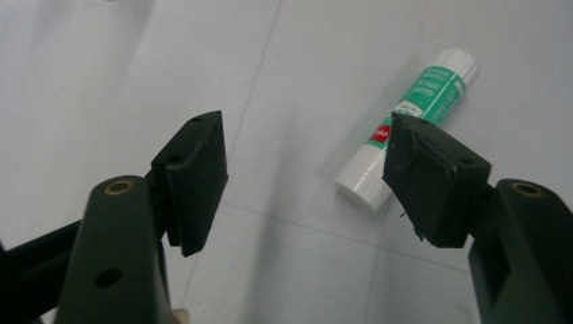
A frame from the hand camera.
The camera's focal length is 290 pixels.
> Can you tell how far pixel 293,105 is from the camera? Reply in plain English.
The camera is 6.9in from pixel 293,105.
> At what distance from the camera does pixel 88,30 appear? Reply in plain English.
Somewhere near 7.5in.
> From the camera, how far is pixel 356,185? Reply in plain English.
Close to 5.6in.
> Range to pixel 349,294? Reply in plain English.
5.9in or so.
